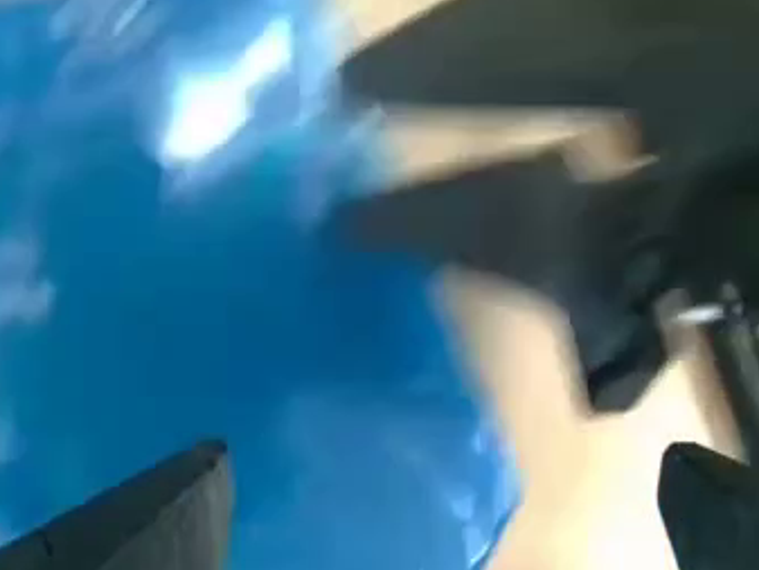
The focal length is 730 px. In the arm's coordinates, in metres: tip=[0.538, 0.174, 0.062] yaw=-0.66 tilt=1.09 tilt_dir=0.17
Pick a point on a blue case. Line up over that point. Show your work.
Blue case: at (215, 350)
Going straight down, the gripper lands at: (164, 531)
Offset right in the image ≈ 0.007 m
Offset up in the image ≈ 0.041 m
Image right, in the arm's axes = (cos(yaw), sin(yaw)) = (cos(-0.66), sin(-0.66)) = (0.790, -0.613)
Image up, in the arm's axes = (-sin(yaw), cos(yaw)) = (0.613, 0.790)
Move = offset right × image right + offset up × image up = 0.007 × (0.790, -0.613) + 0.041 × (0.613, 0.790) = (0.031, 0.028) m
New position = tip + move = (0.538, 0.174) + (0.031, 0.028) = (0.569, 0.202) m
Distance to move = √(0.031² + 0.028²) = 0.042 m
Lined up to begin with (within 0.02 m)? 0.042 ≥ 0.02, so no
